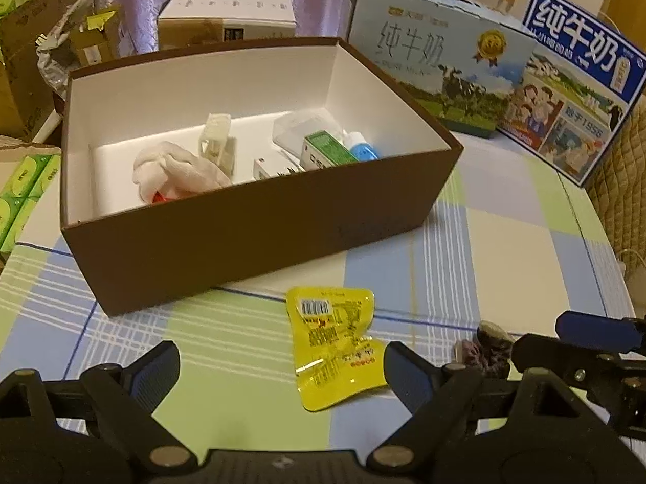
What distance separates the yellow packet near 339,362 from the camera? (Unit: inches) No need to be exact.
Roughly 11 in from the viewpoint.

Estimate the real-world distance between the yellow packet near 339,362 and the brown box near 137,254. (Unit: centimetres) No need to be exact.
Close to 17 cm.

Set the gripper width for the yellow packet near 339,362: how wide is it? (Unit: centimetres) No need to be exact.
Probably around 7 cm.

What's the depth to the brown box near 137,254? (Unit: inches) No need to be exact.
10 in from the camera.

